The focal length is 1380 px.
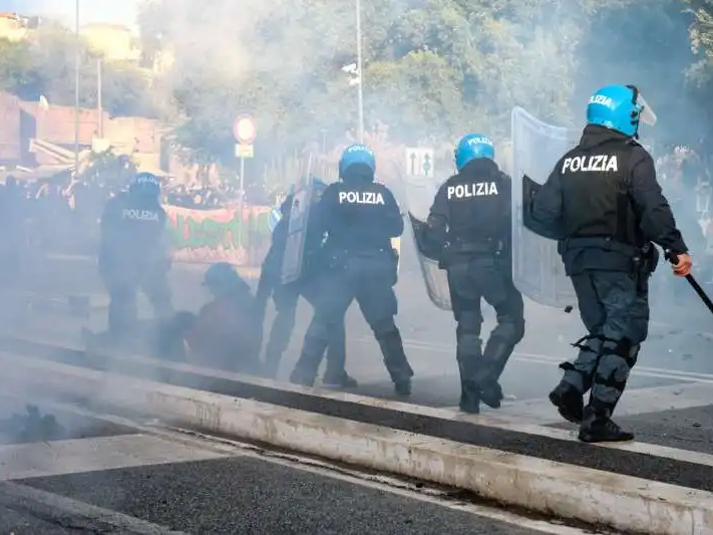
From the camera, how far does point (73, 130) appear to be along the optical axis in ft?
43.7

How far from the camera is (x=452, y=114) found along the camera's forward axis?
18908mm

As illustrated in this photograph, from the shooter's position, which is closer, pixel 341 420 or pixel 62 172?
pixel 341 420

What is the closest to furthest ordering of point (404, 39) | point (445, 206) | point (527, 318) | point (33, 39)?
point (445, 206) < point (33, 39) < point (404, 39) < point (527, 318)

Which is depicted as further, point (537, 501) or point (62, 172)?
point (62, 172)

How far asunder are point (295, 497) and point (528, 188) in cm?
198

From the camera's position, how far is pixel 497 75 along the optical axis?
16576 mm

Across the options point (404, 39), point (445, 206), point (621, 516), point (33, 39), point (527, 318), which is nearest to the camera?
point (621, 516)

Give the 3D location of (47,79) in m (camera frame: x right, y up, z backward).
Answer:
(-2.37, 1.44, -10.58)

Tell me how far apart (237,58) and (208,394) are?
87.5 inches

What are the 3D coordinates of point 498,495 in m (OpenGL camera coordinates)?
(0.59, -0.95, -5.73)

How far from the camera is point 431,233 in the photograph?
25.2ft

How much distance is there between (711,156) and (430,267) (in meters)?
11.2

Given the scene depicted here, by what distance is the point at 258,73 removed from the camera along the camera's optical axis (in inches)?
384

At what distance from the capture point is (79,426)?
24.9 feet

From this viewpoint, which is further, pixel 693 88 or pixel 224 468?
pixel 693 88

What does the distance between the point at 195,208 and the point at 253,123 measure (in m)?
12.6

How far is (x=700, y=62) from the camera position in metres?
18.2

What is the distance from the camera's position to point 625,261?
610 centimetres

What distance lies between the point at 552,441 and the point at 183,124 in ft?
24.0

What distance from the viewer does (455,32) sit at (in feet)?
45.1

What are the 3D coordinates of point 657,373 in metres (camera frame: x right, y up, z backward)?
(2.16, -0.76, -9.86)

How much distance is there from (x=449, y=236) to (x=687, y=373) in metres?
3.13
